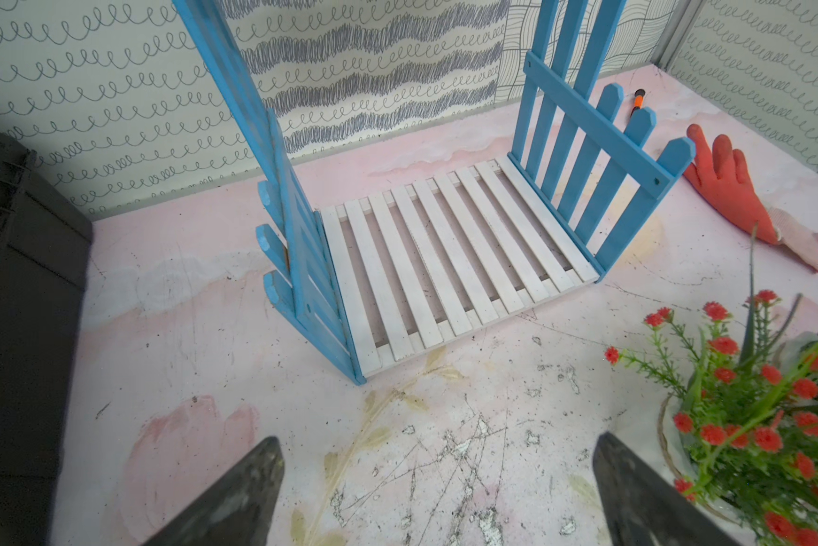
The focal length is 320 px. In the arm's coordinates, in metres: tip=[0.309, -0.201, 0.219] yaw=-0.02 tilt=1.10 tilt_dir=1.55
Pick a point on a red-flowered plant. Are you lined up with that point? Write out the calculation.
Red-flowered plant: pixel (799, 469)
Spot straight below the gripper: (440, 496)
Error right in the picture ≈ 0.159 m
Error up in the picture ≈ 0.002 m
Picture right, in the arm's axes = (cos(yaw), sin(yaw)) = (cos(-0.02), sin(-0.02)) = (1.000, -0.020)
Picture up, in the arm's axes = (-sin(yaw), cos(yaw)) = (0.020, 1.000)
Move = error right · picture right + error up · picture up = 0.159 · (1.000, -0.020) + 0.002 · (0.020, 1.000) = (0.159, -0.001) m
Target = tip + move = (0.309, -0.201) + (0.159, -0.001) = (0.468, -0.202) m
Distance to move = √(0.159² + (-0.001)²) = 0.159 m
Lined up (within 0.02 m)? 0.159 ≥ 0.02, so no
